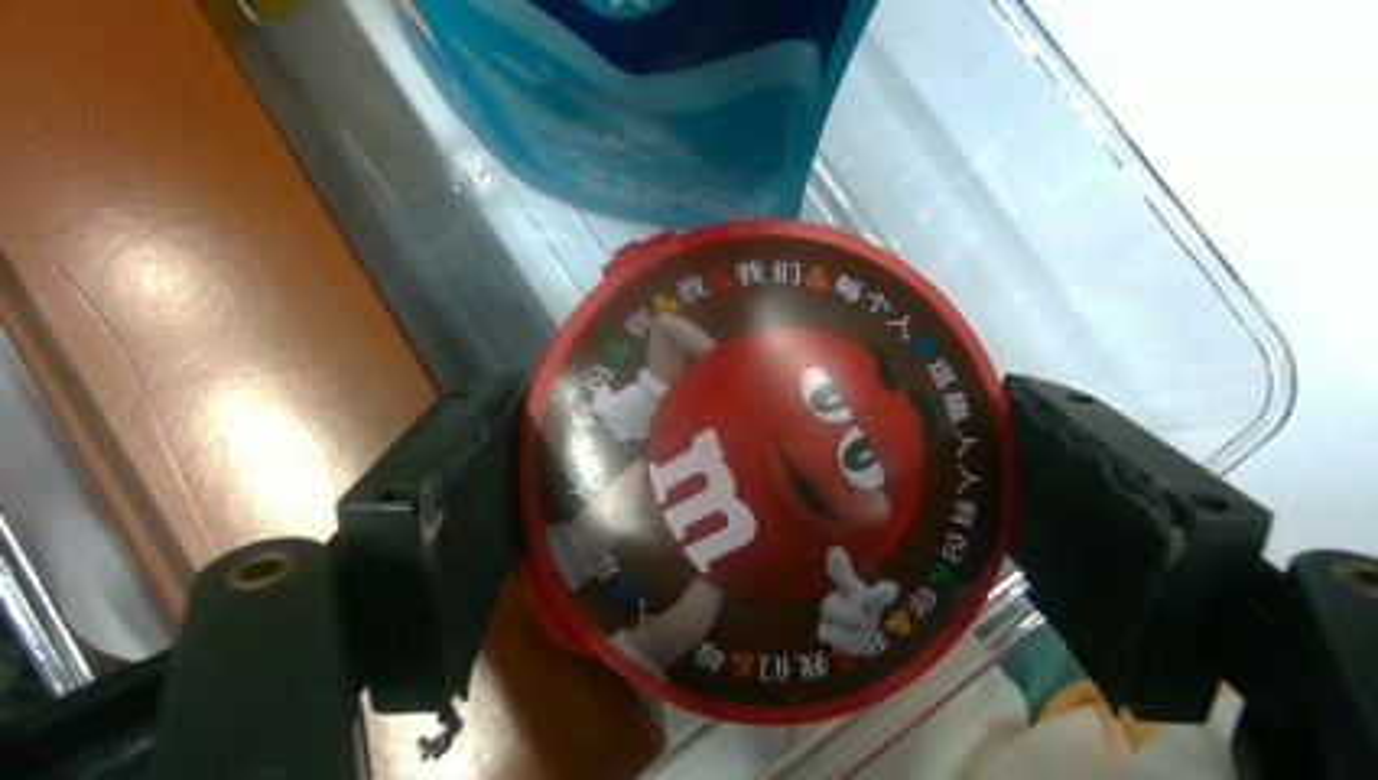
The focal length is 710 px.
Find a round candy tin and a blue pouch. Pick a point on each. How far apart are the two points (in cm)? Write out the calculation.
Round candy tin: pixel (768, 443), depth ~ 8.2 cm
Blue pouch: pixel (648, 105), depth ~ 10.0 cm
Gap in the image plane ~ 4.9 cm
Depth gap = 10.0 - 8.2 = 1.8 cm
Distance = sqrt(gap in the image plane**2 + depth gap**2) = sqrt(4.9**2 + 1.8**2) = 5.2 cm
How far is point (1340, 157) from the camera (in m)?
0.195
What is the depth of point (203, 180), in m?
0.108
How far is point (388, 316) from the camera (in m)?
0.108
